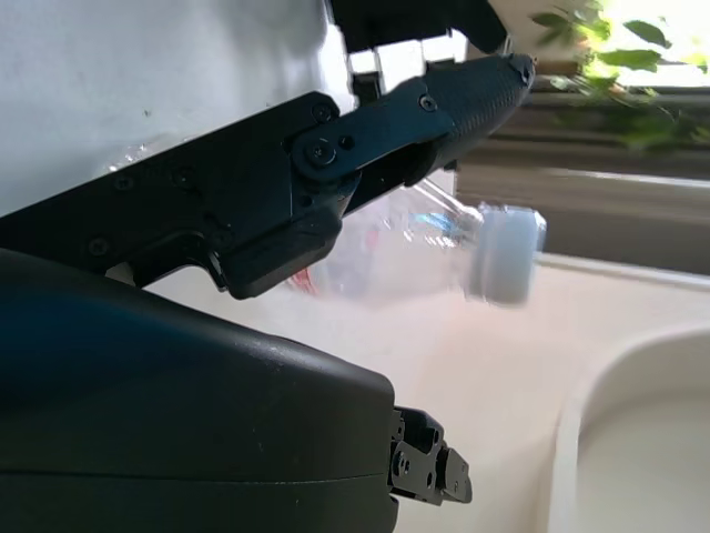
what's the real distance the point at (79, 416) to the point at (14, 204)
[centimetres] Leave out the unit. Answer: 13.6
Along the viewing direction, how far away is the point at (14, 204)? [centimetres] Leave out the unit. Answer: 14.7
In this photo, does the point at (39, 416) lie less than 7 cm from the point the shot was taken from? Answer: Yes.
